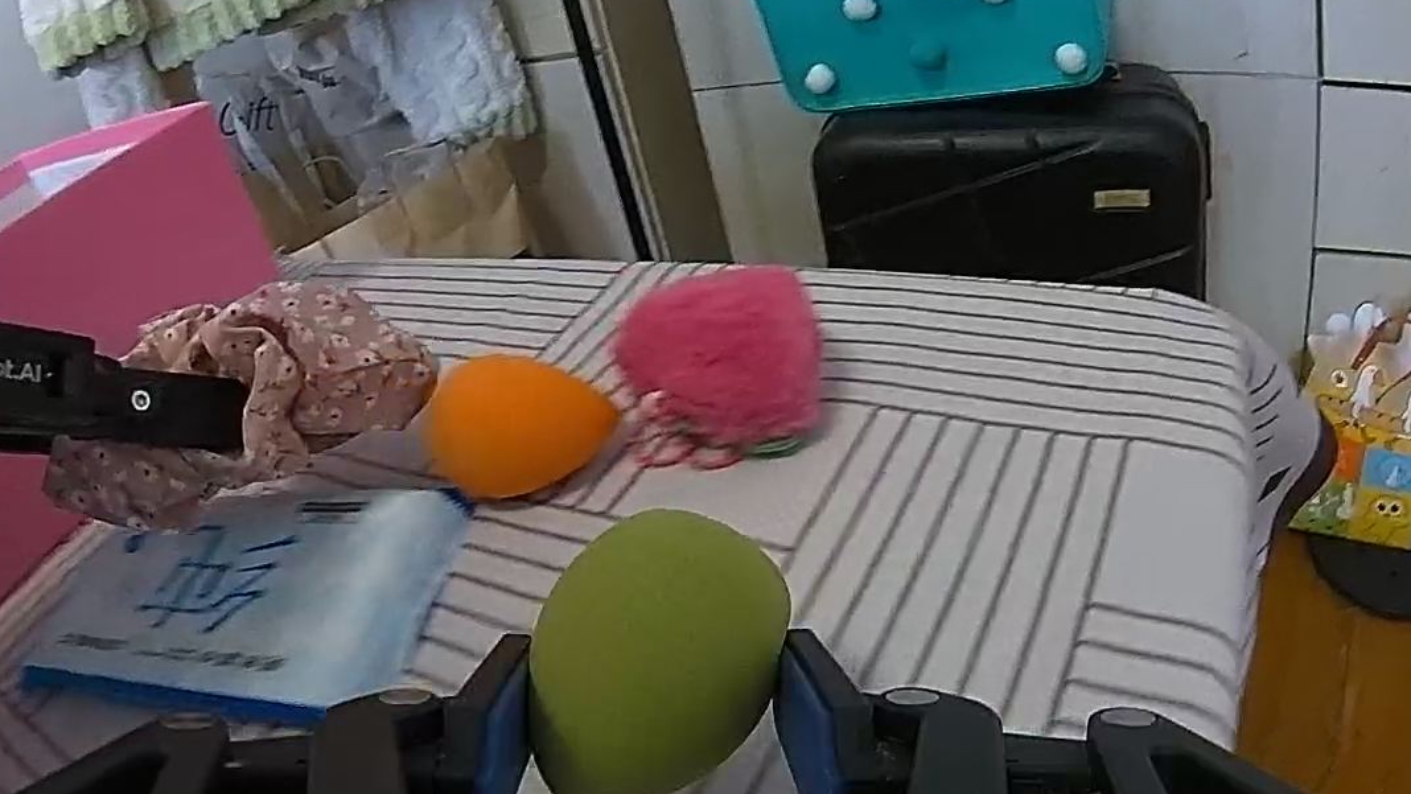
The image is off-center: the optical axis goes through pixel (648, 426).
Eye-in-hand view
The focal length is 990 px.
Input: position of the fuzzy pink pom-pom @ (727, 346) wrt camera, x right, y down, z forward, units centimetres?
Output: (2.0, -2.4, 25.6)
